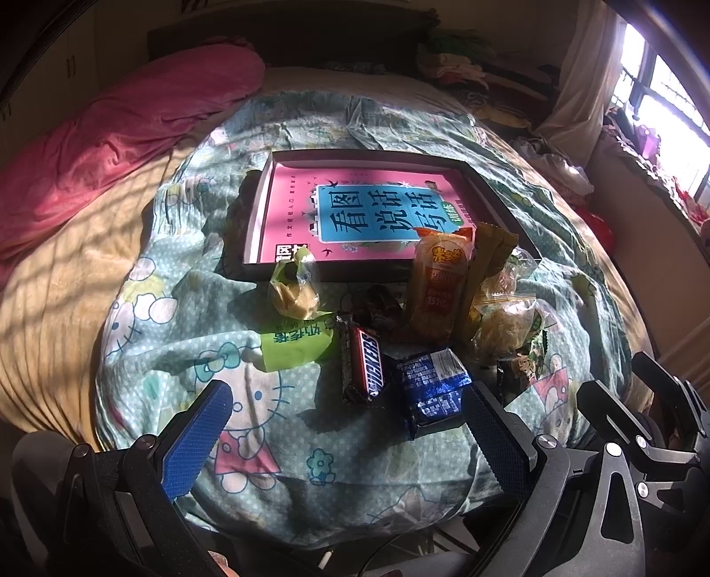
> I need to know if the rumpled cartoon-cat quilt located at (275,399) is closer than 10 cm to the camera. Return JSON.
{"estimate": false}
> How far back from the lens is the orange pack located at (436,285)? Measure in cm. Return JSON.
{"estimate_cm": 20.3}
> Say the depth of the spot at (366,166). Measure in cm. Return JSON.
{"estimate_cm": 37.1}
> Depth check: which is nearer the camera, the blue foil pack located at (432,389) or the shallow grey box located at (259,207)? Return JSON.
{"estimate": "blue foil pack"}
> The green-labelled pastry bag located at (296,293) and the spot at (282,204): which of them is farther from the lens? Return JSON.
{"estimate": "spot at (282,204)"}
